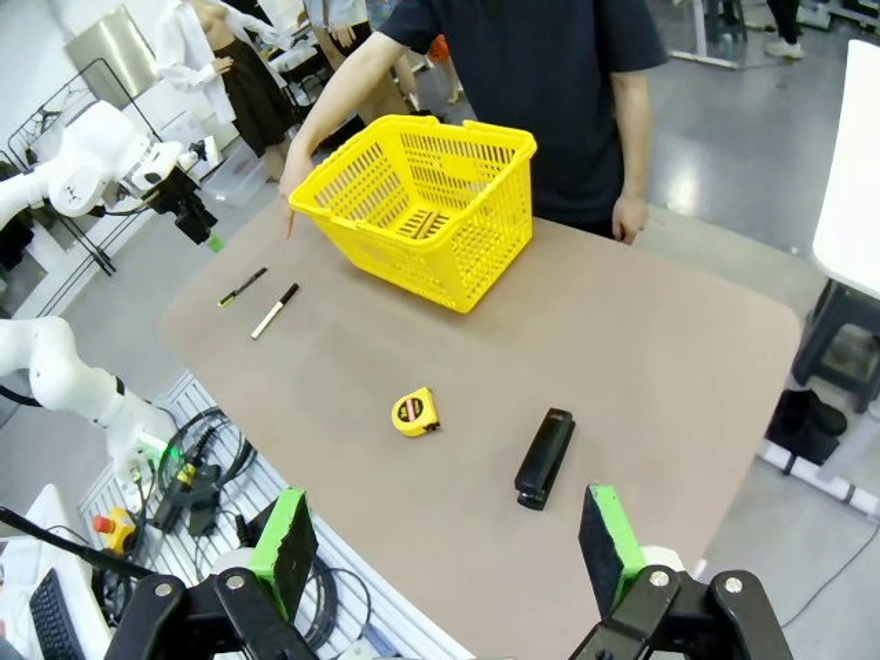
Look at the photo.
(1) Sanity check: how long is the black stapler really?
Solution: approximately 120 millimetres
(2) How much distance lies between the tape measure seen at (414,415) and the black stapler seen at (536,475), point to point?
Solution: approximately 193 millimetres
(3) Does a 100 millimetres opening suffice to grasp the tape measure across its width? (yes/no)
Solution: yes
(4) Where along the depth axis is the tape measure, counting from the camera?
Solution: approximately 659 millimetres
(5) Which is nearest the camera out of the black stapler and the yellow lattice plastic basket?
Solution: the black stapler
